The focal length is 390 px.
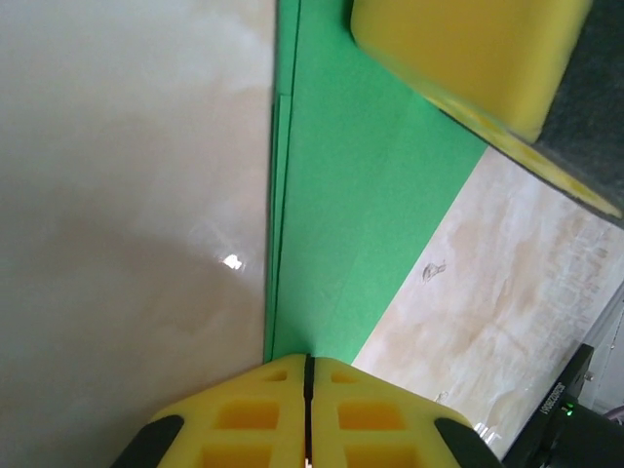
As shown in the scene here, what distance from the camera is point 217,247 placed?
0.228ft

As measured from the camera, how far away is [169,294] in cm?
6.6

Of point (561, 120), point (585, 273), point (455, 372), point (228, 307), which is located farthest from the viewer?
point (585, 273)

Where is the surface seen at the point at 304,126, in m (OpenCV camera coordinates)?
(0.000, -0.022, 0.075)

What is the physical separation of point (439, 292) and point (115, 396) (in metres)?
0.106

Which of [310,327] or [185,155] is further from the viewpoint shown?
[310,327]

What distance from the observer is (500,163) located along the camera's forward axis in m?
0.139

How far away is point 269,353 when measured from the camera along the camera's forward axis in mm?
87

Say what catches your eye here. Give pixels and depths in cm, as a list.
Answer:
- folded green paper (362, 224): 9.6 cm

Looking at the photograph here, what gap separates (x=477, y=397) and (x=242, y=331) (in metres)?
0.171

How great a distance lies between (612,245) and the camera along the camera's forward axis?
34.2 cm

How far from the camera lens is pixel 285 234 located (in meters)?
0.080

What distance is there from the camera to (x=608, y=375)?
22.66 inches

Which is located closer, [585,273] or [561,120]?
[561,120]

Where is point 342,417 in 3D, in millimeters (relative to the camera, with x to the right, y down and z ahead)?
(7, 34, 72)

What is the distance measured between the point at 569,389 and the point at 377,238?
37.0 centimetres

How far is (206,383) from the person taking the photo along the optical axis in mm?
77

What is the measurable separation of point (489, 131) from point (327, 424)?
0.058m
